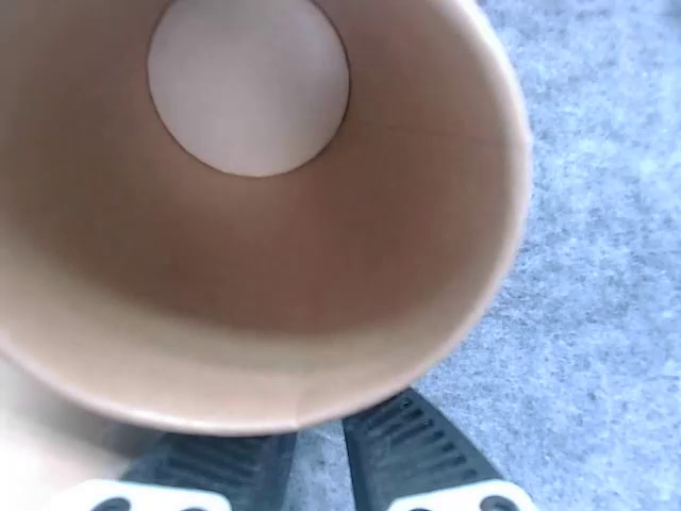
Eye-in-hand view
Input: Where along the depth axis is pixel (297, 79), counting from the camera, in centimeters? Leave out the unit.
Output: 13.0
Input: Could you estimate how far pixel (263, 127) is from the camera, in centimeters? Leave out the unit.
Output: 13.2
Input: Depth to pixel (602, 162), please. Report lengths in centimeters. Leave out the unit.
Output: 14.1
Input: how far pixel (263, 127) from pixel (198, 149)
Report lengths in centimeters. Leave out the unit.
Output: 1.9
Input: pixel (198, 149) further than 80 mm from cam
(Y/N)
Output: Y
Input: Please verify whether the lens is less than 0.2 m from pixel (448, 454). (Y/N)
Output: Y
